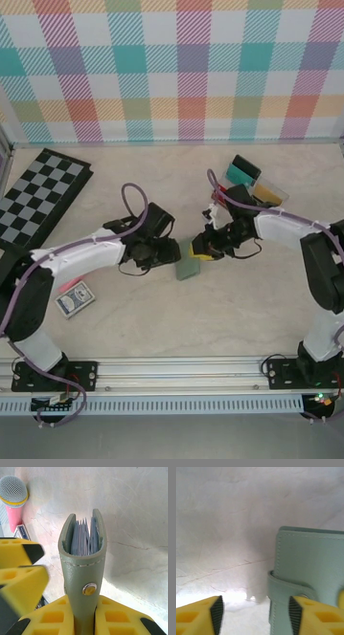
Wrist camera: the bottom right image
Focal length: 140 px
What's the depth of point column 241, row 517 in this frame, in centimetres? 13.3 centimetres.
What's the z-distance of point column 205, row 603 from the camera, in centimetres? 7.7 centimetres.
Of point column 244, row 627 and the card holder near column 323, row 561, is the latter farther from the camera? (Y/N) N.
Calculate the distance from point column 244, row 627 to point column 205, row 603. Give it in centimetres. 10.1 centimetres.
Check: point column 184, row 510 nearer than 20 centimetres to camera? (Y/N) Y.
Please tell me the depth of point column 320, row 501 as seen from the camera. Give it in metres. 0.166 metres.
